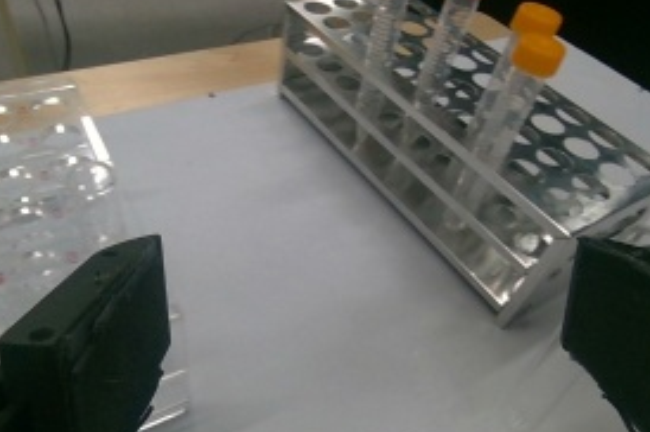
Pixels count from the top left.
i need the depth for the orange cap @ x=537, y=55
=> About 22.2 centimeters
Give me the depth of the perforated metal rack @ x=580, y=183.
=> About 25.1 centimeters
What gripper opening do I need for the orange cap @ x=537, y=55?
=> About 2.0 centimeters
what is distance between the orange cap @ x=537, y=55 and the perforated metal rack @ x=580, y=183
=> About 6.8 centimeters
